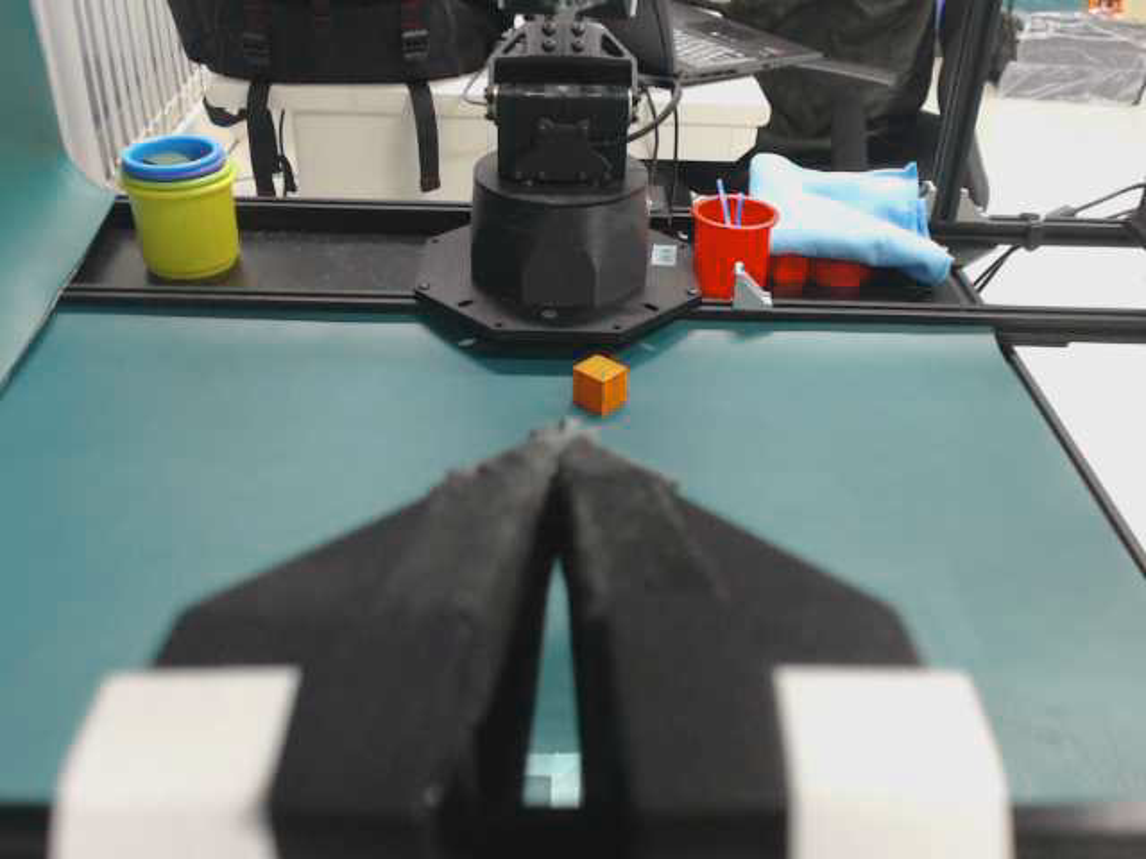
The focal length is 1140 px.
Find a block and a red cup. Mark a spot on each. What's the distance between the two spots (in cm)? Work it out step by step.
Block: at (600, 383), depth ≈ 68.5 cm
Red cup: at (735, 244), depth ≈ 79.7 cm
Gap across the image ≈ 14.2 cm
Depth gap = 79.7 − 68.5 = 11.2 cm
Total distance = √(gap across the image² + depth gap²) = √(14.2² + 11.2²) = 18.1 cm
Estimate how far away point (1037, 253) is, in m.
0.989
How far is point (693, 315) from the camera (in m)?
0.811
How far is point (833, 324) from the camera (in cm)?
81.1
